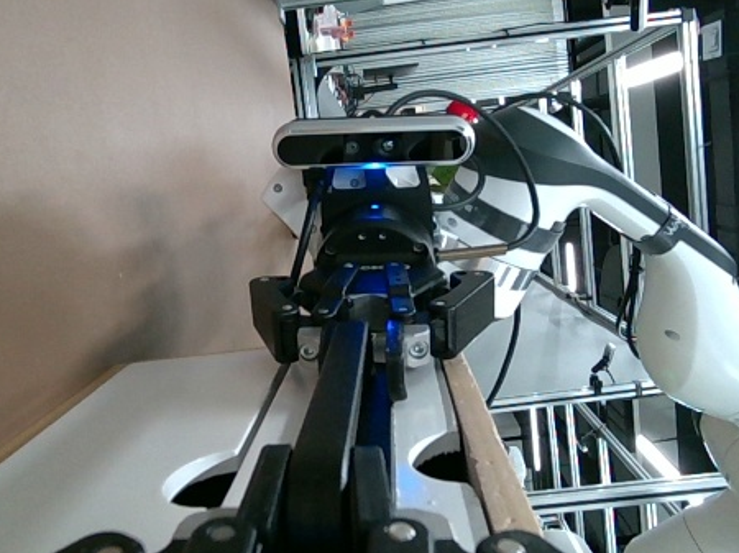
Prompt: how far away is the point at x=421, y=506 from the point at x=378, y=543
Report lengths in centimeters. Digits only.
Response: 8.7

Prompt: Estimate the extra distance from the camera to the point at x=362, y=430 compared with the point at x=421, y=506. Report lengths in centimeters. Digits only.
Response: 3.8

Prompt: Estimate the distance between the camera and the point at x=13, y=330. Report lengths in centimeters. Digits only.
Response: 29.6

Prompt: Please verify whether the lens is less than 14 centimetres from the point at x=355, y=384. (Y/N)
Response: N

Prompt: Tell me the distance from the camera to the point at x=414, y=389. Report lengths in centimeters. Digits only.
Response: 29.1

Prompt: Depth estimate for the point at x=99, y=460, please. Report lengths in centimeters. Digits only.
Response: 25.6

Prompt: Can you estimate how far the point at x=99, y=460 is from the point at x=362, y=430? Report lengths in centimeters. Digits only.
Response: 10.8

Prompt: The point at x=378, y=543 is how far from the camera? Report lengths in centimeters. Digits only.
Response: 11.4

